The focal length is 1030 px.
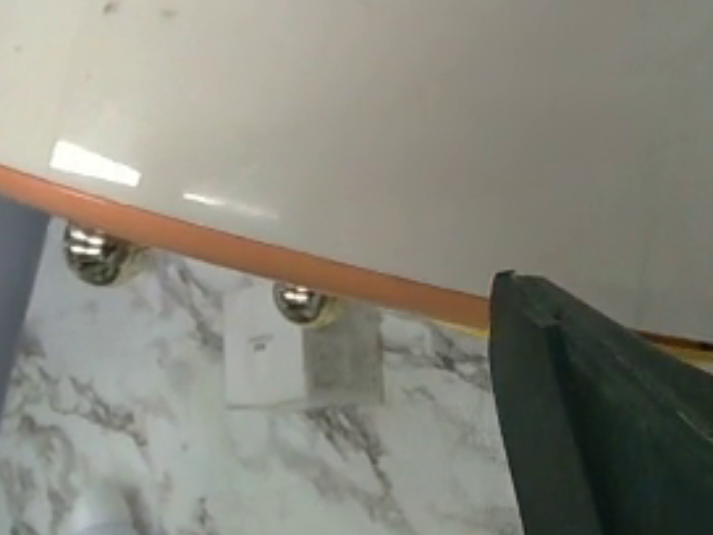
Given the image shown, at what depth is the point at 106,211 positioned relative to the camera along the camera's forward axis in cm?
20.1

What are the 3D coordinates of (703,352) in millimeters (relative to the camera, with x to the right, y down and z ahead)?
(84, 20, 262)

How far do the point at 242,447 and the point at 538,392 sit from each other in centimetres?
42.7

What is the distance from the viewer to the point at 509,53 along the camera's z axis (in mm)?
199

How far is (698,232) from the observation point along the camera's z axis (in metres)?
0.243

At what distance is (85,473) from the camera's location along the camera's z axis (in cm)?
65.1

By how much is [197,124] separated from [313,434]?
1.085 ft

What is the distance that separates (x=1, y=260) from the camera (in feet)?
2.516

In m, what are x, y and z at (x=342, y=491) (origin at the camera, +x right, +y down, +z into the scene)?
(-0.008, 0.103, 0.488)

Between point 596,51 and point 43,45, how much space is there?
0.376ft

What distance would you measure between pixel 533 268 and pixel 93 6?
0.104 m

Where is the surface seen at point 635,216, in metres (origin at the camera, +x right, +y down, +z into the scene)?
(0.059, -0.011, 0.225)

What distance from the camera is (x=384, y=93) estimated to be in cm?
19.3

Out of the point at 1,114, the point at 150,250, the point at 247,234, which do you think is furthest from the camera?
the point at 150,250

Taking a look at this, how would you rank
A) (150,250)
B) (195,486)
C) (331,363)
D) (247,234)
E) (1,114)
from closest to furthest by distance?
(247,234) → (1,114) → (331,363) → (195,486) → (150,250)

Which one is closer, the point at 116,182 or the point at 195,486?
the point at 116,182

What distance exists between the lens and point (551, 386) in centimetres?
12.6

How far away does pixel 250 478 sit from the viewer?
0.536 m

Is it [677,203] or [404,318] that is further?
[404,318]

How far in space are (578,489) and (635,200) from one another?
118mm

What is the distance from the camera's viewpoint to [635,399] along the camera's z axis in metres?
0.101

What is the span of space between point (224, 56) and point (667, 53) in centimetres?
9.4

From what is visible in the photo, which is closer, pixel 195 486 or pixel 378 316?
pixel 378 316
